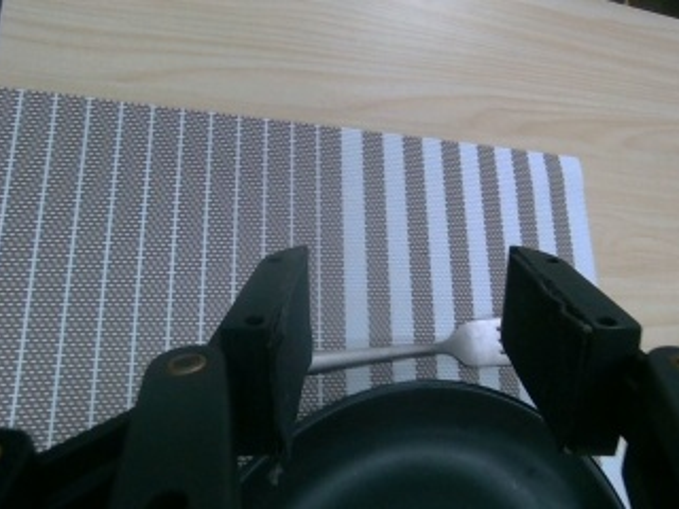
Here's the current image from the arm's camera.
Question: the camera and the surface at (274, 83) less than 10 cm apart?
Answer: No

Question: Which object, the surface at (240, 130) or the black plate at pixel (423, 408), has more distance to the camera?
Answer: The surface at (240, 130)

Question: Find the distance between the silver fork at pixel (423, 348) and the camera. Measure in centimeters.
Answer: 22.0 cm

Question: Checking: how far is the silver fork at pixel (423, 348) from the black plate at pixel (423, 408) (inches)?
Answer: 1.4 in

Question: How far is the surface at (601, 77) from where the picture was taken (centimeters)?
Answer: 29.8 cm

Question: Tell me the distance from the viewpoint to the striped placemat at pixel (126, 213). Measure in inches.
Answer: 7.9 in

